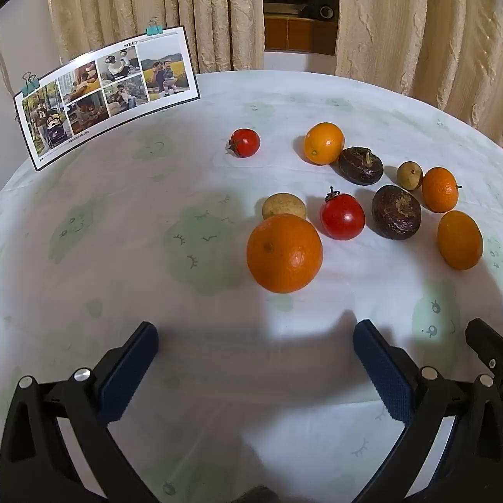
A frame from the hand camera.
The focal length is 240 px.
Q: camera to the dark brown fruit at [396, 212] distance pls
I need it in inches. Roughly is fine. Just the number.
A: 5
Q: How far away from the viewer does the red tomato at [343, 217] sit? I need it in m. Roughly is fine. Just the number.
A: 0.13
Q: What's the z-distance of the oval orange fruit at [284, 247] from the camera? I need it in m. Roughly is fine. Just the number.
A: 0.11
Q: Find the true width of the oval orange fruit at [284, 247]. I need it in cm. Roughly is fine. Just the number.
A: 4
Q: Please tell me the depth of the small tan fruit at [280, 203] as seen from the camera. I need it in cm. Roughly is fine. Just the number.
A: 14
